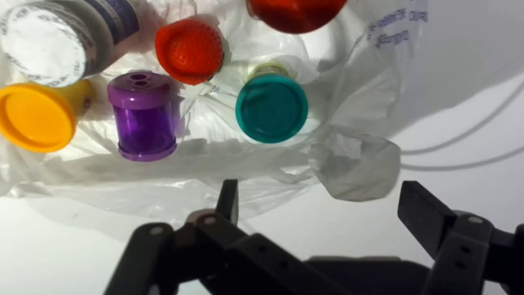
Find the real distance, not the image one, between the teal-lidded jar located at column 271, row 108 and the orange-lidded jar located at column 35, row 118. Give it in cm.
16.2
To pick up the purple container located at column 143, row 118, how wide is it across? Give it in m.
0.044
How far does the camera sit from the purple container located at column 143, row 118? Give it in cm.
22.2
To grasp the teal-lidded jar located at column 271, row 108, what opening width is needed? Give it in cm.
5.0
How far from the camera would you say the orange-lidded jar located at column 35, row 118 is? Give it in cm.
20.6
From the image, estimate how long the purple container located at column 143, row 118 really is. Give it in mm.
69
